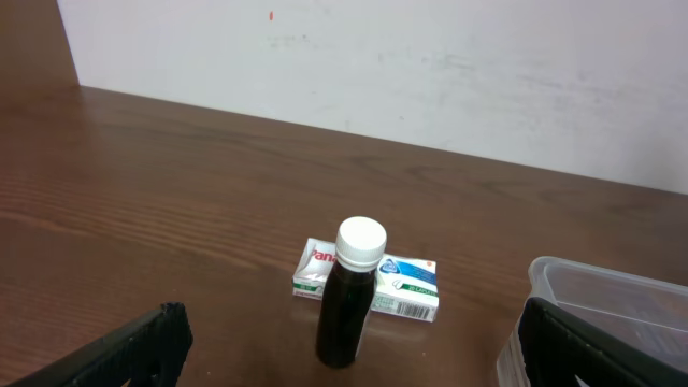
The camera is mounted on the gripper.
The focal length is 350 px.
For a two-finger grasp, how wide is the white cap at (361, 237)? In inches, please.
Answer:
Close to 1.1 in.
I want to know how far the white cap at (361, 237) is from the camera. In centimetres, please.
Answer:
Looks like 20.9 cm.
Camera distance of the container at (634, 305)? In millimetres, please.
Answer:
The camera is 244 mm from the container at (634, 305).
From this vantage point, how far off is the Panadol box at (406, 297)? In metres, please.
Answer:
Roughly 0.281 m from the viewpoint.
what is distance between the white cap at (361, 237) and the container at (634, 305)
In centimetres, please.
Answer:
Roughly 20.5 cm.
